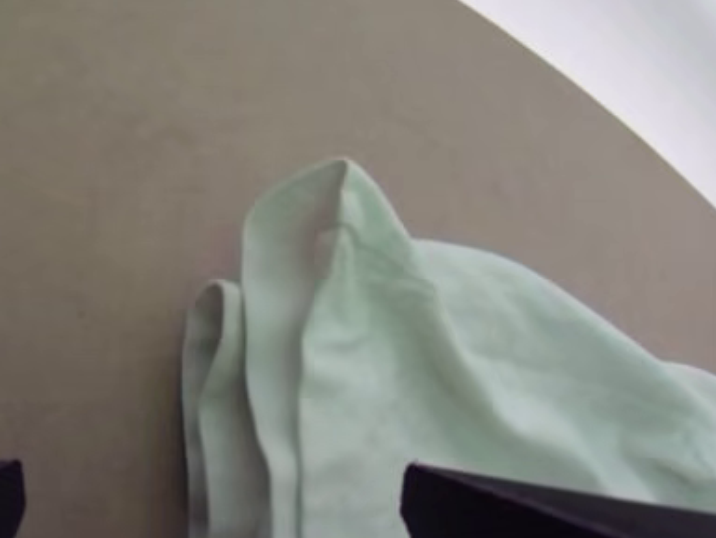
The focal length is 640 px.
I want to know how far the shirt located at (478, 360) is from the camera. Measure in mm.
~207 mm
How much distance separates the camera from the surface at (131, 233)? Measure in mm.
~189 mm
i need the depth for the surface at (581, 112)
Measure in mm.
~452 mm
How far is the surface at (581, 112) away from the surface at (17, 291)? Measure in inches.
~16.2 in
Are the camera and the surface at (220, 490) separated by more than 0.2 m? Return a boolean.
false
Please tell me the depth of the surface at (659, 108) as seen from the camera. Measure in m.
~0.584 m
